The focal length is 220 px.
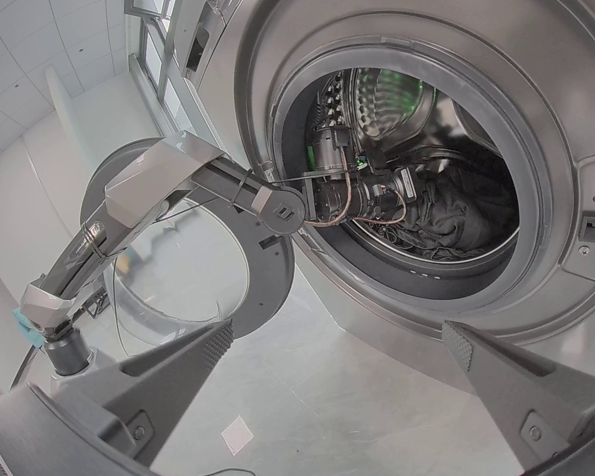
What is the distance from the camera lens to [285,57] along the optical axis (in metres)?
0.173

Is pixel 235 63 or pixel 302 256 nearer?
pixel 235 63

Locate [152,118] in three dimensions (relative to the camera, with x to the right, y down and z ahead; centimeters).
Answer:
(-226.2, -171.5, 286.6)

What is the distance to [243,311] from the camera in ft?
1.537

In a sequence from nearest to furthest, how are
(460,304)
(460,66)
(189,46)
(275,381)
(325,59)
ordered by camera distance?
1. (460,66)
2. (325,59)
3. (460,304)
4. (189,46)
5. (275,381)

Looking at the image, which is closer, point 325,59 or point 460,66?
point 460,66

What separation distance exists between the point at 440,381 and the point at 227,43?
0.712 metres

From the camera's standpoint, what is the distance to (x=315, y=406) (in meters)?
0.513

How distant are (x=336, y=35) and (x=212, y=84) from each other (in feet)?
0.800

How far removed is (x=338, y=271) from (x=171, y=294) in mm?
352

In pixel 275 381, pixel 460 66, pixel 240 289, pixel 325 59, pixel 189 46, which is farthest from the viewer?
pixel 275 381

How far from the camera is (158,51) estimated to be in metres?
1.753

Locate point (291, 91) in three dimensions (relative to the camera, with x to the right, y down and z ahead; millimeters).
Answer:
(-10, -141, 192)

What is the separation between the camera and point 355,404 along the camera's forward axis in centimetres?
46.9

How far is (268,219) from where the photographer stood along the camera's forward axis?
244mm

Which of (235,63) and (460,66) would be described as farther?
(235,63)

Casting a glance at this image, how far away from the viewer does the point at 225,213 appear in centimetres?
36.0

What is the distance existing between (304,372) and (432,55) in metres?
0.724

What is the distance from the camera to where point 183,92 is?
6.429 feet

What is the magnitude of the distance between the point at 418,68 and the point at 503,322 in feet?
0.851

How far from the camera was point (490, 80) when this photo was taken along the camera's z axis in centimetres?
7.6

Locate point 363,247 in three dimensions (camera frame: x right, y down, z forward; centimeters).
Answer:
(11.3, 1.8, 37.9)

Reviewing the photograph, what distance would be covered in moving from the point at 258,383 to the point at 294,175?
65.1 cm
